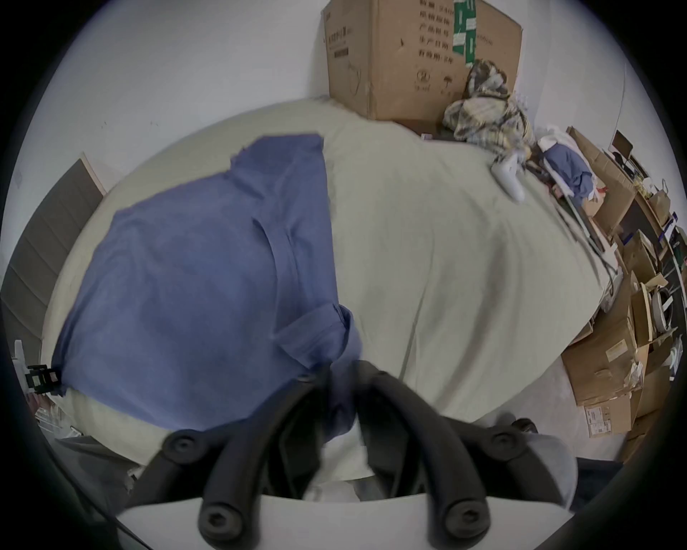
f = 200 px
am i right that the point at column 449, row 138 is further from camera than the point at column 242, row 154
Yes.
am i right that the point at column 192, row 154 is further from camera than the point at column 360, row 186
Yes.
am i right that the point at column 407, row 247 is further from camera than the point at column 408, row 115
No.
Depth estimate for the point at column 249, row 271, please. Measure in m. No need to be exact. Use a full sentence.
The point at column 249, row 271 appears at a camera distance of 0.19m.
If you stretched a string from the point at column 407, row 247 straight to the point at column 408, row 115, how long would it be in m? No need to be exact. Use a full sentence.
A straight line from the point at column 407, row 247 to the point at column 408, row 115 would be 0.50m long.
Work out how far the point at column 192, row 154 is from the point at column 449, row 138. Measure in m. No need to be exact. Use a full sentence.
The distance from the point at column 192, row 154 to the point at column 449, row 138 is 0.67m.
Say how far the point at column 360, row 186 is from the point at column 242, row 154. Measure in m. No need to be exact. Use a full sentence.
The straight-line distance between the point at column 360, row 186 and the point at column 242, row 154 is 0.24m.
